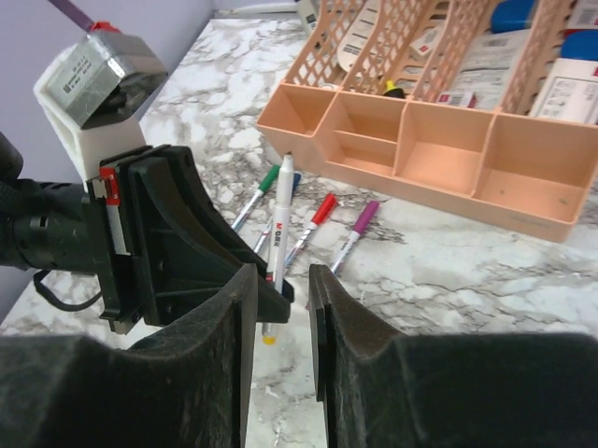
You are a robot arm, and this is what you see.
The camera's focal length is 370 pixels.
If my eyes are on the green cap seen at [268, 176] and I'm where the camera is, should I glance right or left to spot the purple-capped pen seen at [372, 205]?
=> Right.
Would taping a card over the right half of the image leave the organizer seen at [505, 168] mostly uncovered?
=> No.
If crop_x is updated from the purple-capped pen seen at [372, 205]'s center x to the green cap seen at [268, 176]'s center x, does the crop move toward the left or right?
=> Left.
